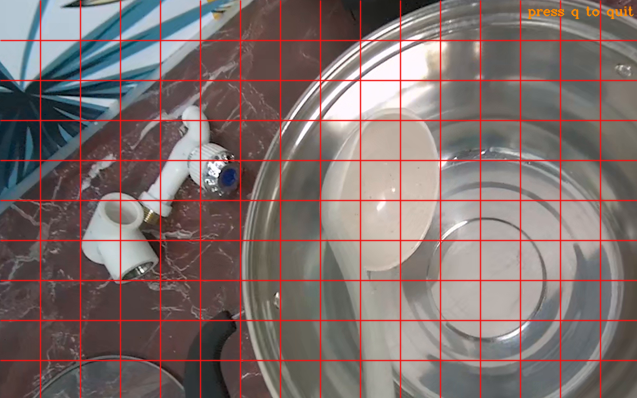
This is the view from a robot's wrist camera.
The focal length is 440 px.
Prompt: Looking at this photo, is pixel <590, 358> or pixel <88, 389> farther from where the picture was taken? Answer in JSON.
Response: {"value": "pixel <88, 389>"}

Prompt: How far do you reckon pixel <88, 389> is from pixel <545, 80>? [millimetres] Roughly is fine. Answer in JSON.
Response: {"value_mm": 438}

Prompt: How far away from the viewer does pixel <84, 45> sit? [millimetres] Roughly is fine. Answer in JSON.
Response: {"value_mm": 476}

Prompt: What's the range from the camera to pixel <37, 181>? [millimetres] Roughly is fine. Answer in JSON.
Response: {"value_mm": 516}

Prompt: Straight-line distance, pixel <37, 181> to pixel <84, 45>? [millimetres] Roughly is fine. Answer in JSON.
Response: {"value_mm": 145}

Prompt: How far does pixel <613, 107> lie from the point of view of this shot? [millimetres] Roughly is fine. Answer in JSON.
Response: {"value_mm": 240}

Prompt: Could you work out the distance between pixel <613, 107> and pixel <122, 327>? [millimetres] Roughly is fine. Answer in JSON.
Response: {"value_mm": 421}

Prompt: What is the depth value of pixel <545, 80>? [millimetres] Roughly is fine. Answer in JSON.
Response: {"value_mm": 260}

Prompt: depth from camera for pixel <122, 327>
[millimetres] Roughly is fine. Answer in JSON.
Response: {"value_mm": 421}

